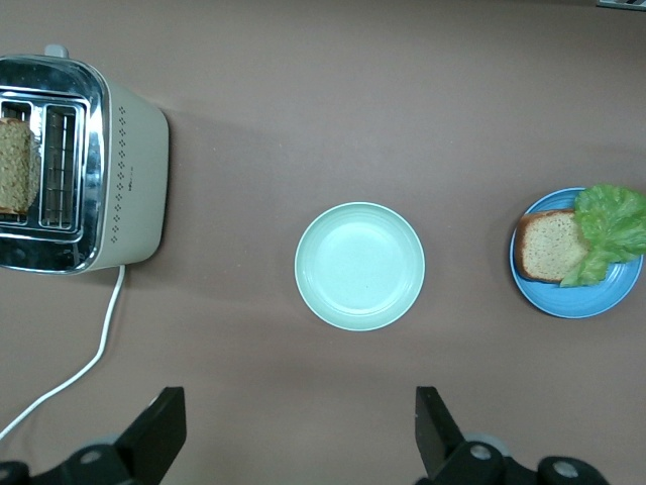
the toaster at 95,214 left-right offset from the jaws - left by 26 cm
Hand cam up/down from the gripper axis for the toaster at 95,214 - up
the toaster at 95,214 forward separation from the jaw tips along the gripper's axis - 29 cm
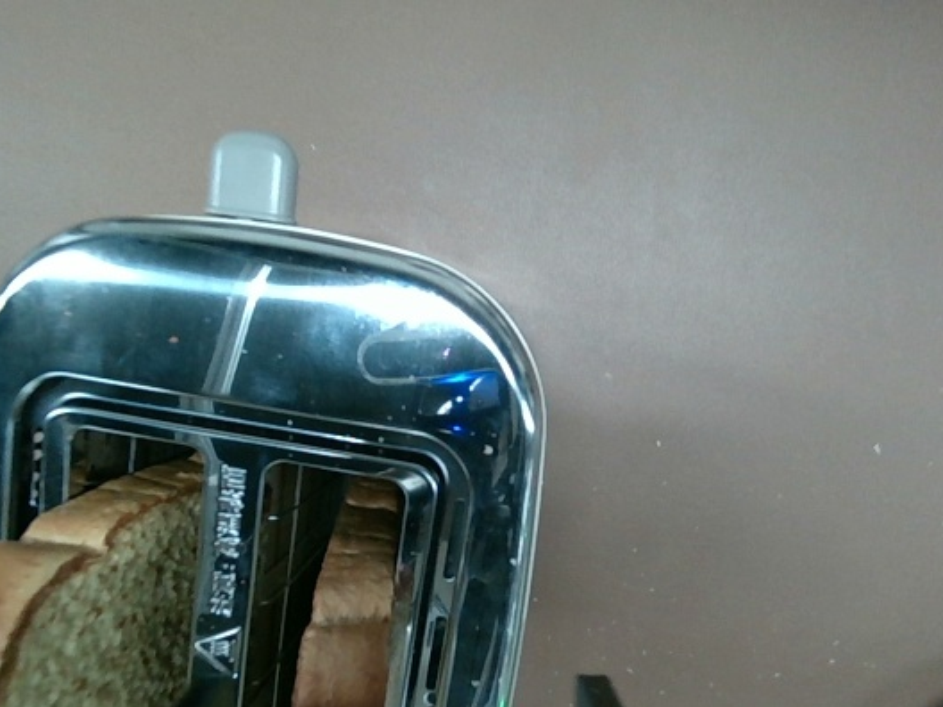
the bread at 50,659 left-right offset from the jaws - left by 8 cm
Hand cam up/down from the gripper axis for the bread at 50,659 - up
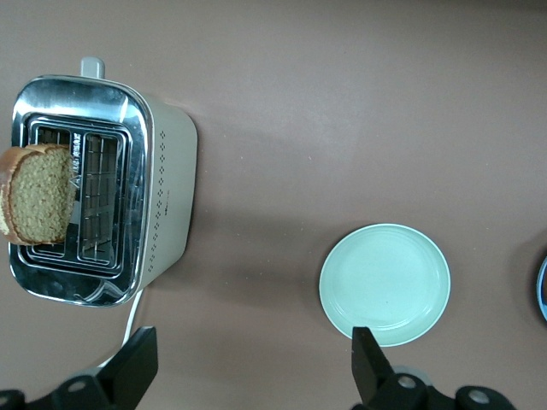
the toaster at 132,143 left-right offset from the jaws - left by 14 cm
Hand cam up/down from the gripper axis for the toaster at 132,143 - up
